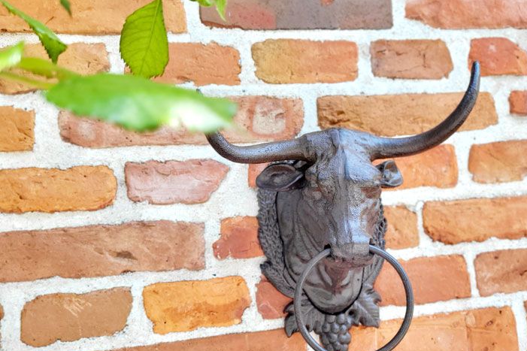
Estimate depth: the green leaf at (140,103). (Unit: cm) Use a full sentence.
In this image, the depth of the green leaf at (140,103) is roughly 39.7 cm.
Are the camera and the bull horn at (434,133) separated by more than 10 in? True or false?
true
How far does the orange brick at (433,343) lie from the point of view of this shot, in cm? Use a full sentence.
The z-distance from the camera to the orange brick at (433,343) is 87.8 cm.
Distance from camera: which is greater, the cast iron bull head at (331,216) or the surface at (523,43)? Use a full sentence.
When the cast iron bull head at (331,216) and the surface at (523,43) are compared by camera distance, the farther is the surface at (523,43).
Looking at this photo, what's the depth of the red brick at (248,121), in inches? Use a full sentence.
The camera sees the red brick at (248,121) at a depth of 33.5 in.
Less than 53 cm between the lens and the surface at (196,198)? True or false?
false
